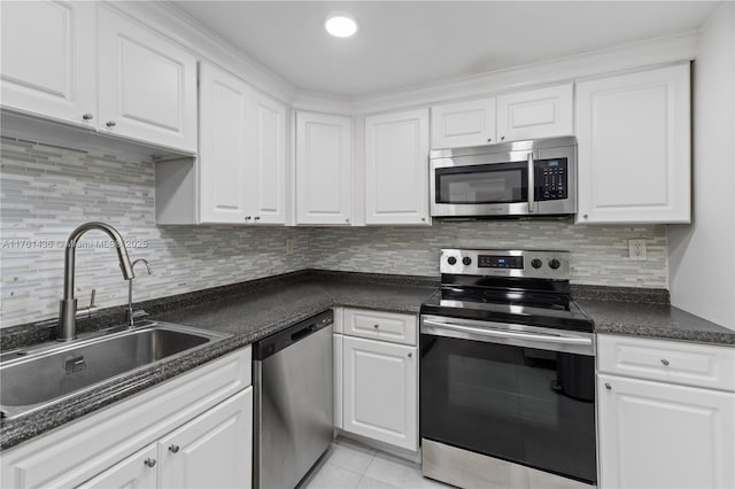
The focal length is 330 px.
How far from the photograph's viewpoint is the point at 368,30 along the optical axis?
154 centimetres

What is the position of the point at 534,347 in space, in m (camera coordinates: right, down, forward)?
(0.79, 0.48, 1.54)

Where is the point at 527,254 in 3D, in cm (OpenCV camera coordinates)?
(101, 6, 205)

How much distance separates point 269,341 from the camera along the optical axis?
142 centimetres

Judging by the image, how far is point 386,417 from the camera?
1855 millimetres

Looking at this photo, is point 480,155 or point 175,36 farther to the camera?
point 480,155

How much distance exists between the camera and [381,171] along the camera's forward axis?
2.23m

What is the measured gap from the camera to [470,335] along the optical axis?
5.41 ft

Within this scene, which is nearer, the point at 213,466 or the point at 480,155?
the point at 213,466

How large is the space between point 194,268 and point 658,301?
104 inches

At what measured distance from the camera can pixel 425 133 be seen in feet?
6.91

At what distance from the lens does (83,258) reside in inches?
54.1

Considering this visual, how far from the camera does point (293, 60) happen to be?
1.83 meters

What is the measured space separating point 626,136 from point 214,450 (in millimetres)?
2348

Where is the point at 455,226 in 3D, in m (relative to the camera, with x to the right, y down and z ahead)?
(0.62, -0.13, 2.31)

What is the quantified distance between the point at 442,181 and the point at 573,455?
153cm

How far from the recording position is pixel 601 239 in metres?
1.95

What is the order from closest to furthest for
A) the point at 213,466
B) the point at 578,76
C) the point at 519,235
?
1. the point at 213,466
2. the point at 578,76
3. the point at 519,235

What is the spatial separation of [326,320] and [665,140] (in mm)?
1970

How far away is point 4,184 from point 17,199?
6 centimetres

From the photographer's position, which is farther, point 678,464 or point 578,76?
point 578,76

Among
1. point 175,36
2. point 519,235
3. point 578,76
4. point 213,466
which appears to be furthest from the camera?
point 519,235

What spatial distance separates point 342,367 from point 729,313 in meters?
1.79
